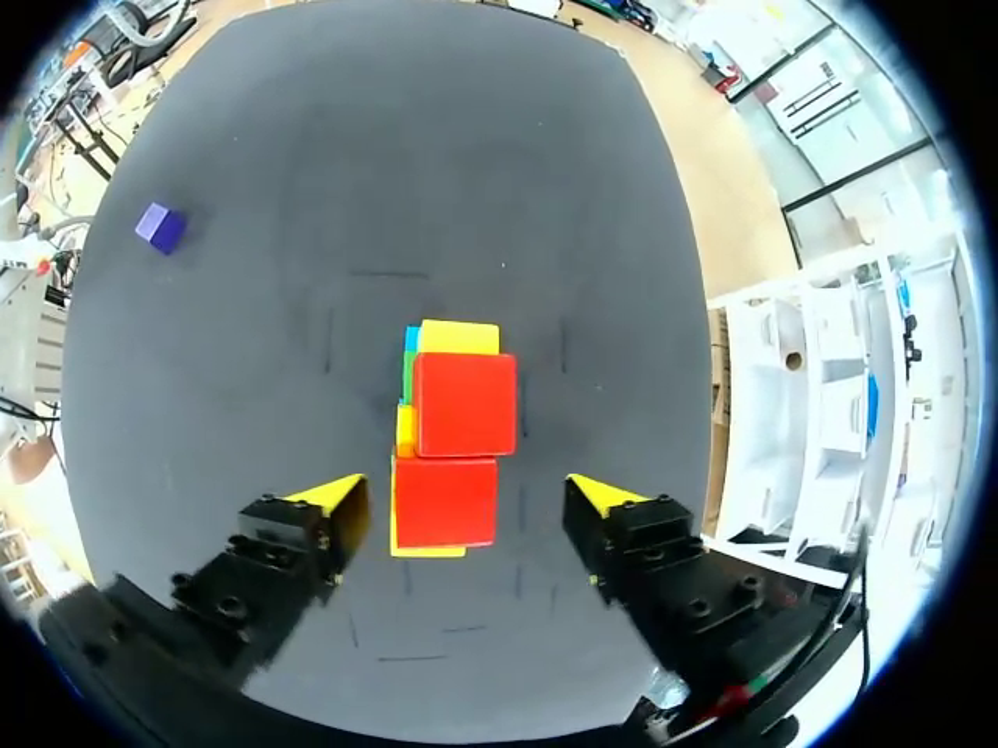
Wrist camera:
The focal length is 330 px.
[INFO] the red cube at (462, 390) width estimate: 3.0cm
